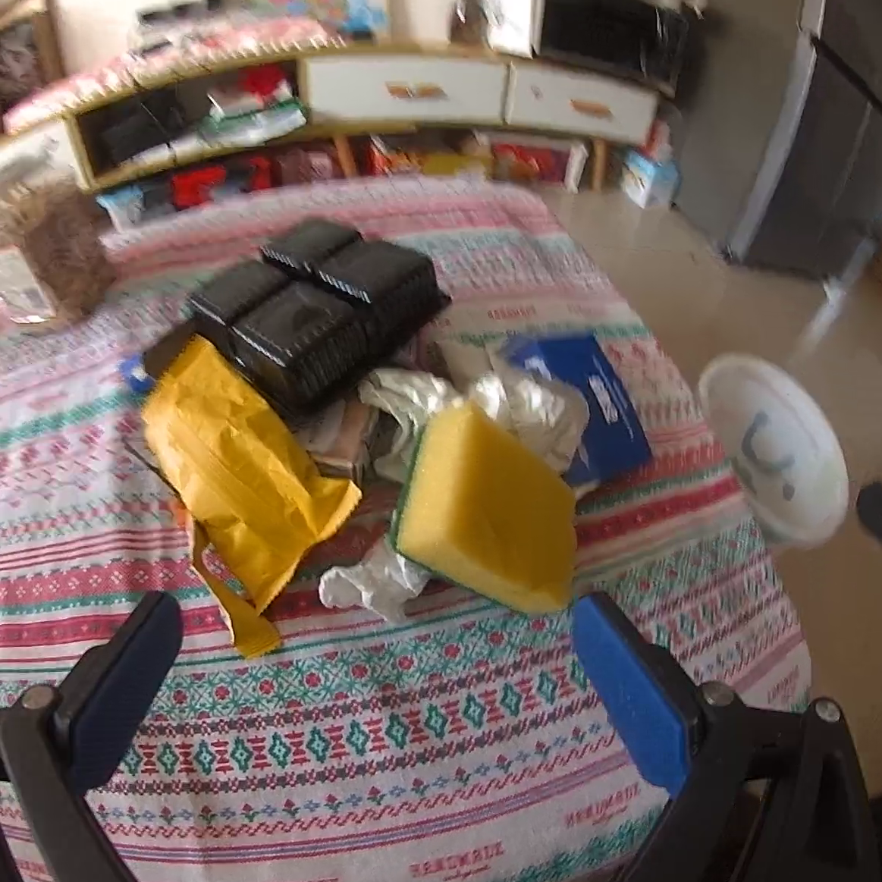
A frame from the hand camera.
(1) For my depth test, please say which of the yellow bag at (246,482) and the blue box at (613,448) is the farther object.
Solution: The blue box is farther.
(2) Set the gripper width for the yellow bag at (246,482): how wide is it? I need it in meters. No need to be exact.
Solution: 0.06 meters
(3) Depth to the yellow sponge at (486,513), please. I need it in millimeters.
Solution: Maybe 166 millimeters.
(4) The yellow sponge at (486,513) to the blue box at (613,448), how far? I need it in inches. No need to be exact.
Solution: It comes to 4 inches.
